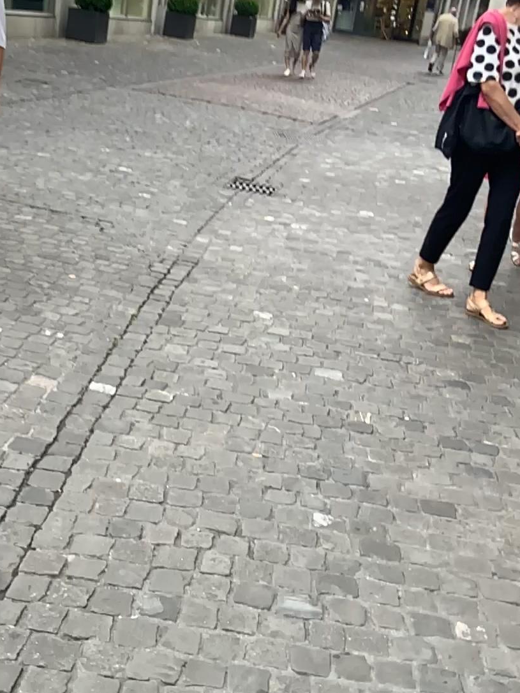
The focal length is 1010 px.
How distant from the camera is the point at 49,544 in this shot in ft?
8.18

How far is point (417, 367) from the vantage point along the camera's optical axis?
4.18m

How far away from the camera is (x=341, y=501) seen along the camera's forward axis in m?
2.94

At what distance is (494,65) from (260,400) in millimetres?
2245

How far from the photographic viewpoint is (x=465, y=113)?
4933 mm

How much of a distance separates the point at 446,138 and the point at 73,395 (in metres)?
2.52

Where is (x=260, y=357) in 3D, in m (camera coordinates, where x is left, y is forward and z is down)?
(0.00, 4.04, 0.04)

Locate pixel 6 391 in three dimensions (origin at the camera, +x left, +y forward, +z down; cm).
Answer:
(84, 333, 15)

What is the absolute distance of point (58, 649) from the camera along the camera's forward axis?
2105 millimetres

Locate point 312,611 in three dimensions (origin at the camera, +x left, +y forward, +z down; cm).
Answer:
(-12, 238, 61)

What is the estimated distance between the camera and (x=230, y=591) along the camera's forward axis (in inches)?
94.8

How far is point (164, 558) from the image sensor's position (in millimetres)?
2512

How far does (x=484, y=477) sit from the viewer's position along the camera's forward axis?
10.6 feet

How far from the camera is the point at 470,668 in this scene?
2.25m
